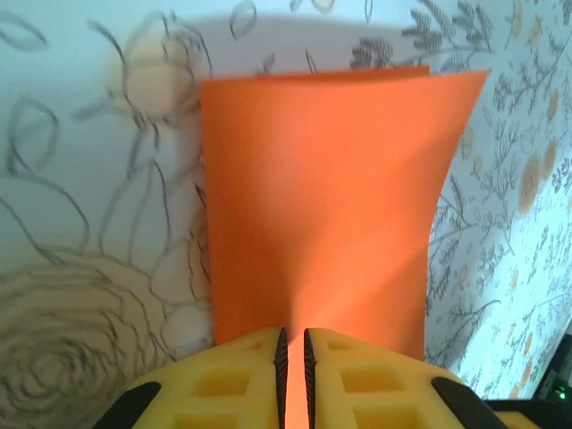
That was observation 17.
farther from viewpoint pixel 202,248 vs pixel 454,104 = pixel 454,104
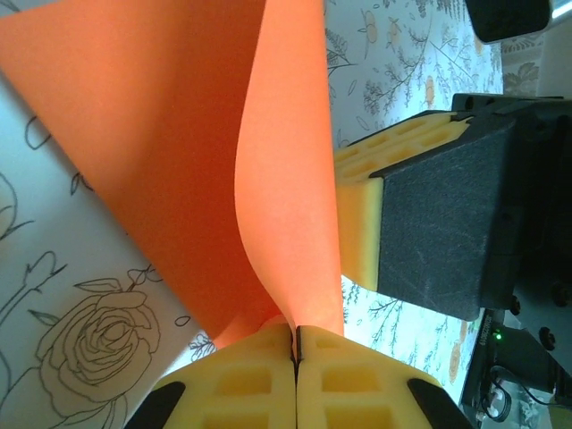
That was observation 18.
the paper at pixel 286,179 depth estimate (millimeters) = 84
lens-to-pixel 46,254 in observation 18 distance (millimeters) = 70
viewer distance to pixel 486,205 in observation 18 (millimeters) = 94
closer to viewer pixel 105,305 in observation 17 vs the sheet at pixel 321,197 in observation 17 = pixel 105,305 in observation 17
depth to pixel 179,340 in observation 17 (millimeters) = 76
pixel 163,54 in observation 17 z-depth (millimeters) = 63
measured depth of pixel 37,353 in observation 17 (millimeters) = 58
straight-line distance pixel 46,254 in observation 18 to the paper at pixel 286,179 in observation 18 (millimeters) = 53
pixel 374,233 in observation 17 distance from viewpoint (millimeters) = 116
